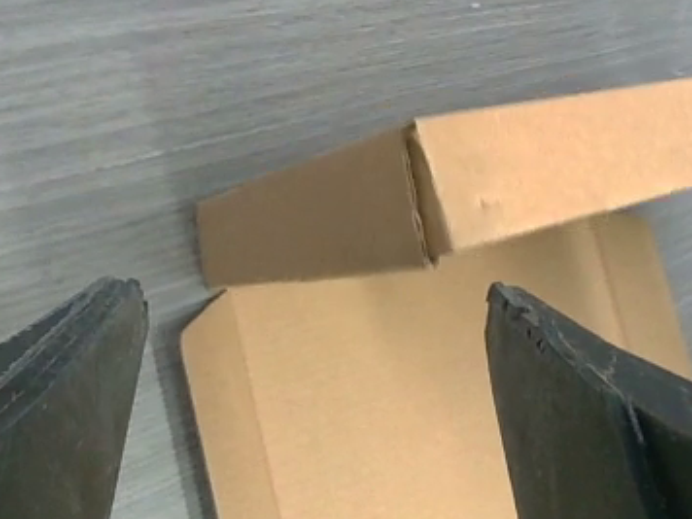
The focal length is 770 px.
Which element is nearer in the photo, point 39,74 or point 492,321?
point 492,321

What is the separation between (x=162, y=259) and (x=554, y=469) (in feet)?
0.597

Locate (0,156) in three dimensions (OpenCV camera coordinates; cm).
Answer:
(-11.1, -3.3, 24.0)

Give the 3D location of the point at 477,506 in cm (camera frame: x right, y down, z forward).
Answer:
(5.2, 9.8, 31.3)

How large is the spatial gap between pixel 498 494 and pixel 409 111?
0.163 m

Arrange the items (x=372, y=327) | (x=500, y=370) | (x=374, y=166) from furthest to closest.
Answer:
(x=372, y=327) → (x=374, y=166) → (x=500, y=370)

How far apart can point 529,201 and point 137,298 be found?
0.085 m

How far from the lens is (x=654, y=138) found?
0.193m

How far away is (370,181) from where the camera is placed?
17.3cm

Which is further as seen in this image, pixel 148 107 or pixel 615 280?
pixel 615 280

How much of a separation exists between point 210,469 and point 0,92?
0.468 feet

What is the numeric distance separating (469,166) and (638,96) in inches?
2.49

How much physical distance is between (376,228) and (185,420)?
0.121 m

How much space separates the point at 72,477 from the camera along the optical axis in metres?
0.110

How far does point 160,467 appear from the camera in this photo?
0.253 metres

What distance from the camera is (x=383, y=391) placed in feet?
0.980

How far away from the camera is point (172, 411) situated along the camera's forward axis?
0.845 ft

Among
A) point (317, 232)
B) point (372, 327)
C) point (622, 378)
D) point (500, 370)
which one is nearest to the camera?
point (622, 378)

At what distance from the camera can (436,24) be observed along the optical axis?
1.114 feet

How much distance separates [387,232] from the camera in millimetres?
171

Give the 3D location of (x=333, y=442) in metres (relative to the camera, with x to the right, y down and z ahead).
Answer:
(-0.005, 0.067, 0.285)

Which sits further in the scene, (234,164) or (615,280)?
(615,280)

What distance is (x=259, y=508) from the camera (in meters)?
0.268
